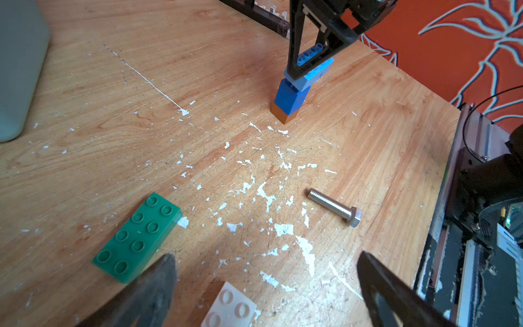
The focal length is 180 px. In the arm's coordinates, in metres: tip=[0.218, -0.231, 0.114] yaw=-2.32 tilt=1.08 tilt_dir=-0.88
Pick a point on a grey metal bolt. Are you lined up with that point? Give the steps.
Grey metal bolt: at (351, 214)
Spot straight below the gripper: (240, 275)
Error right in the image ~ 0.127 m
Error up in the image ~ 0.059 m
Image right, in the arm's axes = (cos(yaw), sin(yaw)) = (cos(-2.32), sin(-2.32)) = (-0.681, -0.732)
Image up, in the arm's axes = (-sin(yaw), cos(yaw)) = (0.732, -0.681)
Move = error right * image right + error up * image up = 0.127 * (-0.681, -0.732) + 0.059 * (0.732, -0.681) = (-0.043, -0.133) m
Goal = tip + move = (0.218, -0.231) + (-0.043, -0.133) = (0.175, -0.364) m
Length of the move = sqrt((-0.043)**2 + (-0.133)**2) = 0.140 m
Lined up (within 0.02 m)? 0.140 >= 0.02, so no
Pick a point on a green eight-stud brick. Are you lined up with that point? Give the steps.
Green eight-stud brick: at (122, 259)
Spot straight below the gripper: (240, 275)
Error right in the image ~ -0.098 m
Error up in the image ~ 0.009 m
Image right, in the arm's axes = (cos(yaw), sin(yaw)) = (cos(-2.32), sin(-2.32)) = (-0.681, -0.732)
Image up, in the arm's axes = (-sin(yaw), cos(yaw)) = (0.732, -0.681)
Move = error right * image right + error up * image up = -0.098 * (-0.681, -0.732) + 0.009 * (0.732, -0.681) = (0.073, 0.066) m
Goal = tip + move = (0.218, -0.231) + (0.073, 0.066) = (0.291, -0.165) m
Length of the move = sqrt(0.073**2 + 0.066**2) = 0.098 m
Lined up (within 0.02 m)? 0.098 >= 0.02, so no
